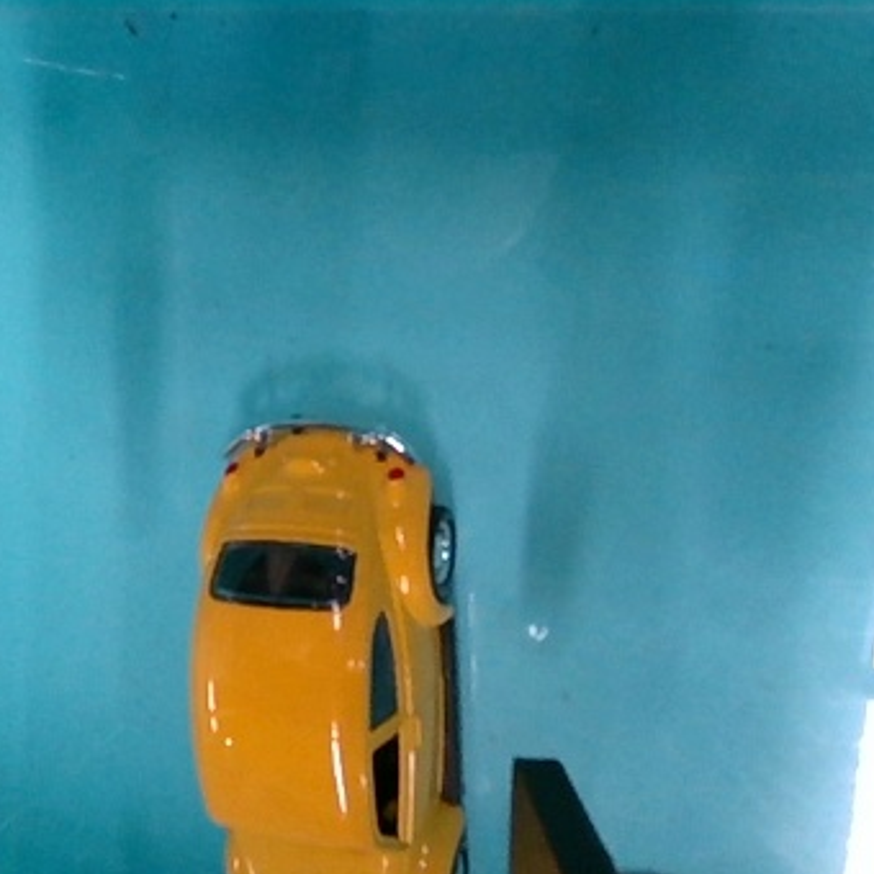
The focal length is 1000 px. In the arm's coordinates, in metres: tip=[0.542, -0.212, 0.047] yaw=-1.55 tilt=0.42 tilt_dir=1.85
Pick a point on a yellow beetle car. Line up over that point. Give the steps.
Yellow beetle car: at (325, 692)
Where the gripper would land: (270, 765)
Gap right in the picture: about 0.010 m
Gap up in the picture: about 0.016 m
Picture right, in the arm's axes = (cos(yaw), sin(yaw)) = (cos(-1.55), sin(-1.55)) = (0.021, -1.000)
Picture up, in the arm's axes = (-sin(yaw), cos(yaw)) = (1.000, 0.021)
Move = gap right * picture right + gap up * picture up = 0.010 * (0.021, -1.000) + 0.016 * (1.000, 0.021) = (0.016, -0.010) m
New position = tip + move = (0.542, -0.212) + (0.016, -0.010) = (0.558, -0.222) m
Distance to move = sqrt(0.016^2 + (-0.010)^2) = 0.019 m
Lined up before moving (within 0.02 m)? 0.019 < 0.02, so yes
